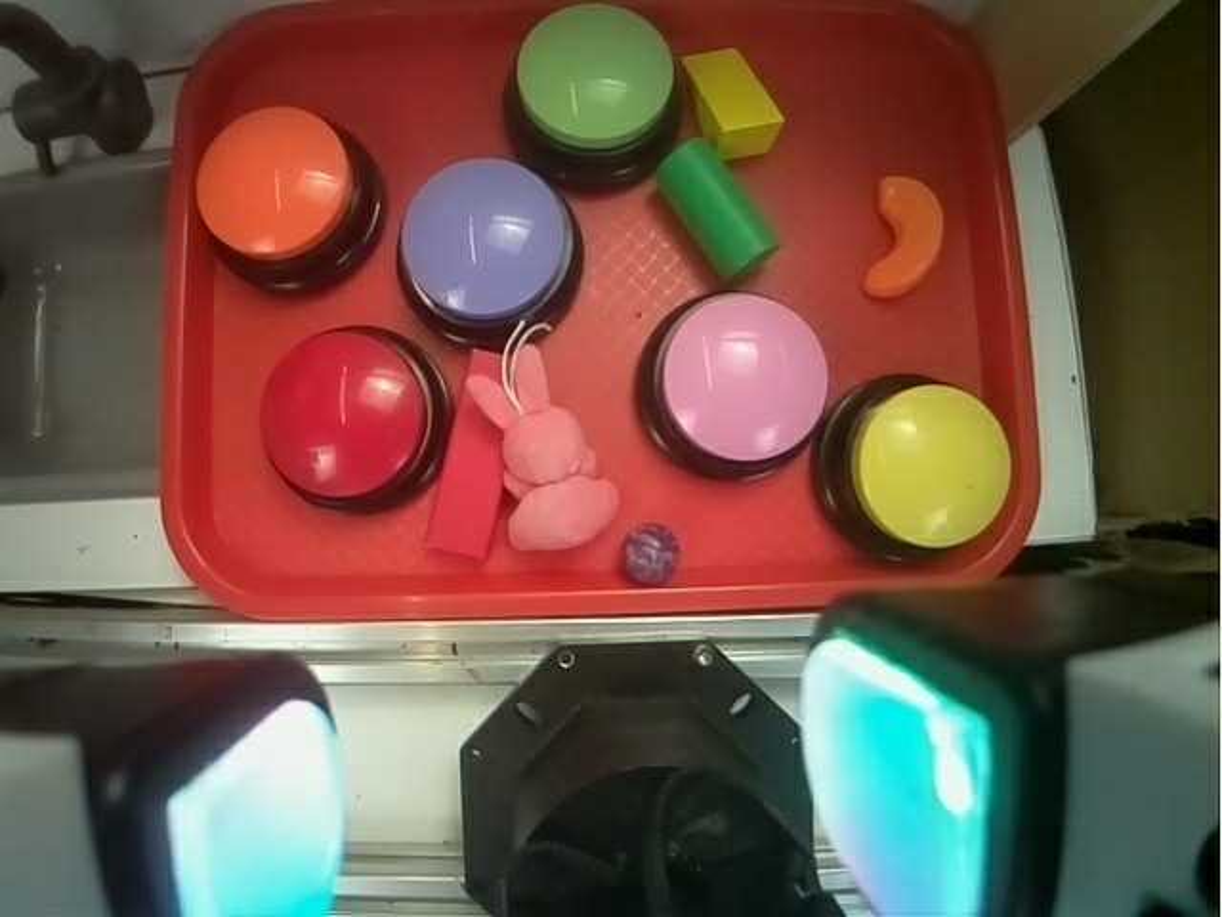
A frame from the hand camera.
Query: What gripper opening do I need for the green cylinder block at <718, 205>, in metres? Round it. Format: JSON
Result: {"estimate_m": 0.03}
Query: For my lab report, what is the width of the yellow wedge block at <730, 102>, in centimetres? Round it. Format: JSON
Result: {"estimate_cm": 3}
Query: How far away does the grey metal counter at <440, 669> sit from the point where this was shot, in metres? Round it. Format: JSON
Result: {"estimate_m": 0.29}
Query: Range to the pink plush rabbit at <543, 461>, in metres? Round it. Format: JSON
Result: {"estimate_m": 0.27}
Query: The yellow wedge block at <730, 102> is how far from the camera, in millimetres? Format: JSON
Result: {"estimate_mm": 295}
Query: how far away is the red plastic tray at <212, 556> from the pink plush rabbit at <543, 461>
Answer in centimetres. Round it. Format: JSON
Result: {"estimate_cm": 16}
